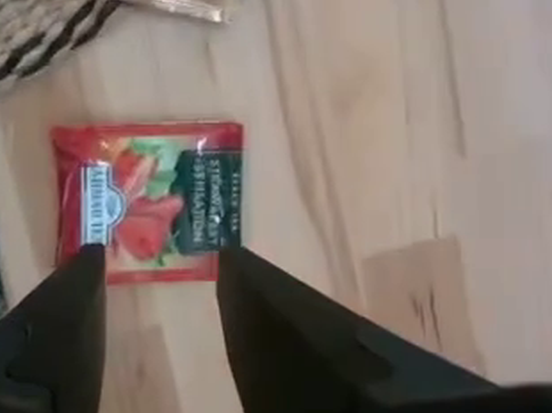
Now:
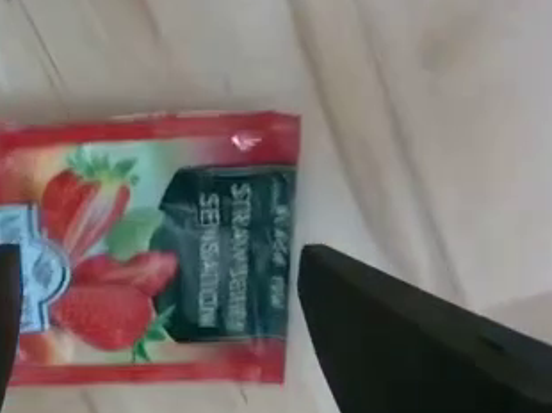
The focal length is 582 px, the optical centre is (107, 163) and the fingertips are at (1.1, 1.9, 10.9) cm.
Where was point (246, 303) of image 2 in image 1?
[218, 229]
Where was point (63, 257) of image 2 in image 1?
[122, 197]
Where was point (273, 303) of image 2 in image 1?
[232, 230]
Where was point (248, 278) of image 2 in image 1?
[219, 214]
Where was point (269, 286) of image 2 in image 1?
[230, 220]
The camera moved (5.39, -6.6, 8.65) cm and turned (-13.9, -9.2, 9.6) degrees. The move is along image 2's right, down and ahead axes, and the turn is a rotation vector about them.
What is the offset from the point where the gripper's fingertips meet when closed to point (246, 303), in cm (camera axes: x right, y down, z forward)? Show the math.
In image 1: (218, 229)
Lens distortion: small
With the camera's turn undone = (218, 229) rotated by (13.9, 9.2, -9.6) degrees = (318, 58)
Parallax in y = 58 - 303 = -245 px
Pixels from centre = 58 - 163 = -105 px
Depth = (focal length * move down - pixels from centre * move ahead) / parallax = (582 * (-6.6) - (-105) * 8.65) / (-245) = (-3841.2 - (-908.25)) / (-245) = -2932.95 / (-245) = 12.0 cm
Right of the camera = (x - centre x) * depth / focal length = (246 - 107) * 12.0 / 582 = 2.9 cm
Down from the camera = (y - centre y) * depth / focal length = (303 - 163) * 12.0 / 582 = 2.9 cm
From the fingertips = (right, down, depth) - fingertips = (2.9, 2.9, 12.0) - (1.1, 1.9, 10.9) = (1.8, 1.0, 1.1) cm
Between the fingers? maybe
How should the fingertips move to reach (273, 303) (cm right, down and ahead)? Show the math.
In image 1: (232, 230)
Lens distortion: small
With the camera's turn undone = (232, 230) rotated by (13.9, 9.2, -9.6) degrees = (333, 57)
Parallax in y = 57 - 303 = -246 px
Pixels from centre = 57 - 163 = -106 px
Depth = (focal length * move down - pixels from centre * move ahead) / parallax = (582 * (-6.6) - (-106) * 8.65) / (-246) = (-3841.2 - (-916.9)) / (-246) = -2924.3 / (-246) = 11.9 cm
Right of the camera = (x - centre x) * depth / focal length = (273 - 107) * 11.9 / 582 = 3.4 cm
Down from the camera = (y - centre y) * depth / focal length = (303 - 163) * 11.9 / 582 = 2.9 cm
From the fingertips = (right, down, depth) - fingertips = (3.4, 2.9, 11.9) - (1.1, 1.9, 10.9) = (2.3, 1.0, 1.0) cm
Between the fingers? maybe
